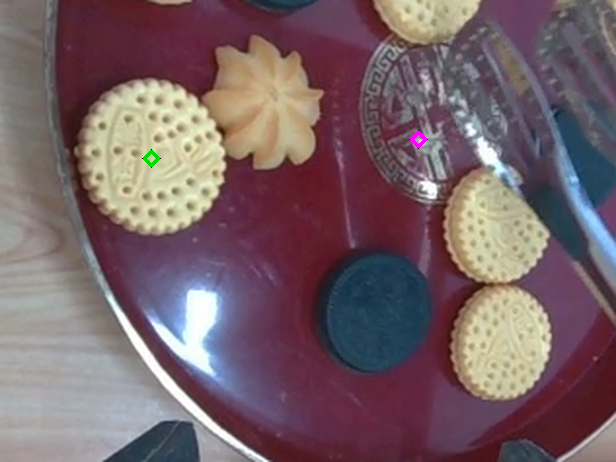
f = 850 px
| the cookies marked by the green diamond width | 4.7 cm |
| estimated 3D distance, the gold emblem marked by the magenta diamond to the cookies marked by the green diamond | 11.0 cm |
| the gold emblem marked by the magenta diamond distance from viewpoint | 32.8 cm |
